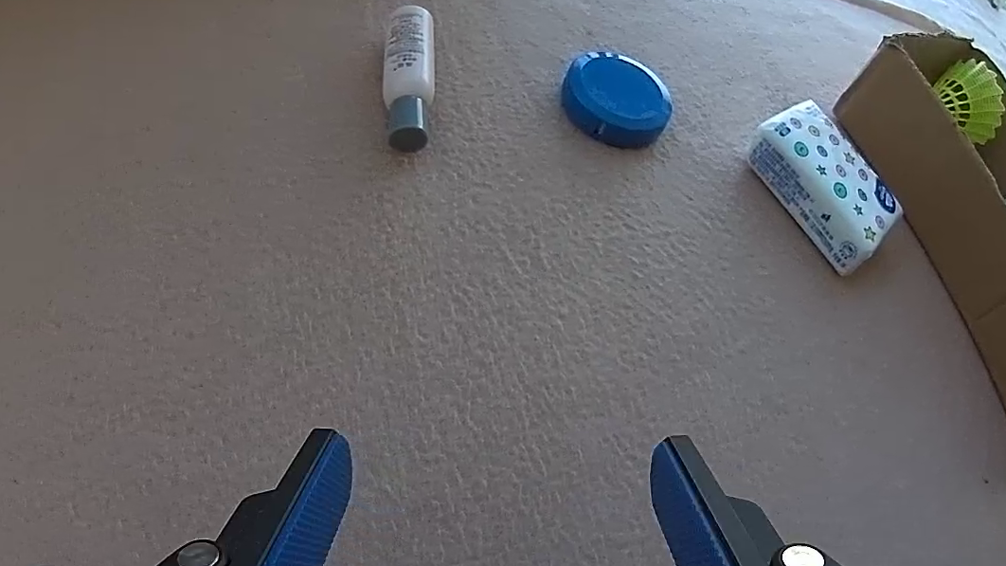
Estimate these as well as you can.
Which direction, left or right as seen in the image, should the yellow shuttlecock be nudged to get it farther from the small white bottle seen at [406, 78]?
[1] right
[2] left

1

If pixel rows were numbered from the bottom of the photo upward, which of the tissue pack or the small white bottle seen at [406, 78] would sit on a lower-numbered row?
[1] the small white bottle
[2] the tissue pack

2

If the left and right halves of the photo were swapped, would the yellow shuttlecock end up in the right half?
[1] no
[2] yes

1

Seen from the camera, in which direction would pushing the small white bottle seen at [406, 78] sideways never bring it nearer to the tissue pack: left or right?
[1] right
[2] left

2

